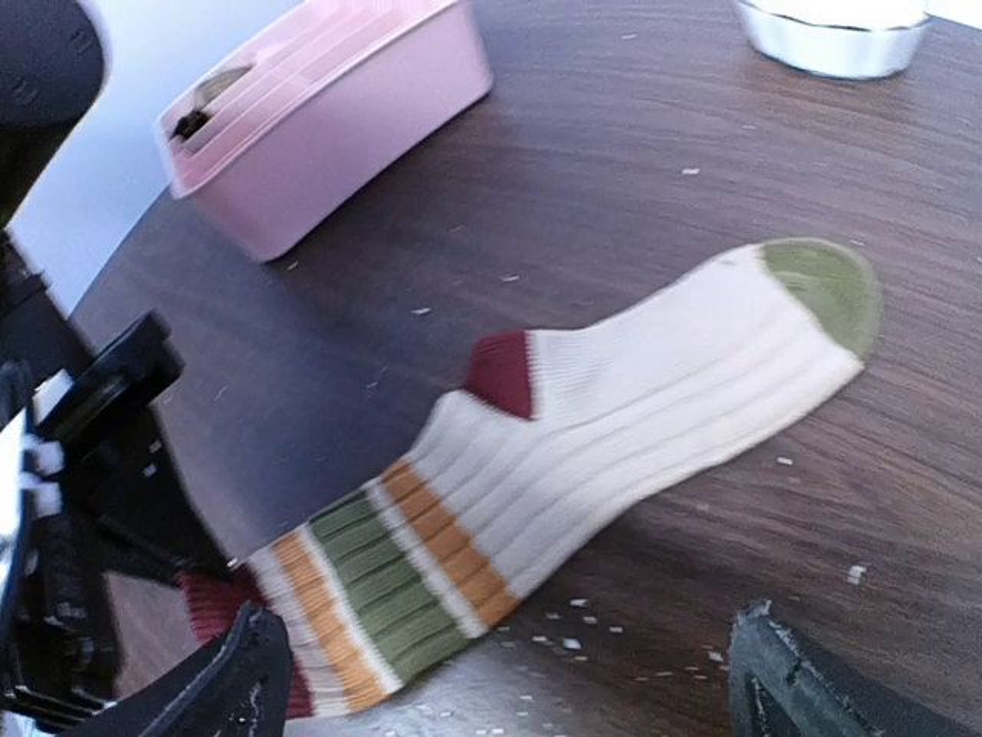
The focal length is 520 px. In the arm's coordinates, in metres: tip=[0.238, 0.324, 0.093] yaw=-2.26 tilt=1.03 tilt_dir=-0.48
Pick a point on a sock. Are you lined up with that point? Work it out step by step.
Sock: pixel (568, 426)
Going straight down, the gripper lands at: (588, 650)
Error right in the picture ~ -0.001 m
Error up in the picture ~ 0.085 m
Picture right, in the arm's axes = (cos(yaw), sin(yaw)) = (cos(-2.26), sin(-2.26)) = (-0.636, -0.772)
Picture up, in the arm's axes = (-sin(yaw), cos(yaw)) = (0.772, -0.636)
Move = error right * picture right + error up * picture up = -0.001 * (-0.636, -0.772) + 0.085 * (0.772, -0.636) = (0.066, -0.053) m
Goal = tip + move = (0.238, 0.324) + (0.066, -0.053) = (0.304, 0.271) m
Length of the move = sqrt(0.066**2 + (-0.053)**2) = 0.085 m
Lined up (within 0.02 m)? 0.085 >= 0.02, so no
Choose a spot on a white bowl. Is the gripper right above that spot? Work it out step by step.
White bowl: pixel (840, 52)
Going straight down, the gripper lands at: (588, 650)
Error right in the picture ~ 0.204 m
Error up in the picture ~ 0.279 m
Picture right, in the arm's axes = (cos(yaw), sin(yaw)) = (cos(-2.26), sin(-2.26)) = (-0.636, -0.772)
Picture up, in the arm's axes = (-sin(yaw), cos(yaw)) = (0.772, -0.636)
Move = error right * picture right + error up * picture up = 0.204 * (-0.636, -0.772) + 0.279 * (0.772, -0.636) = (0.086, -0.335) m
Goal = tip + move = (0.238, 0.324) + (0.086, -0.335) = (0.324, -0.011) m
Length of the move = sqrt(0.086**2 + (-0.335)**2) = 0.346 m
Lined up (within 0.02 m)? 0.346 >= 0.02, so no
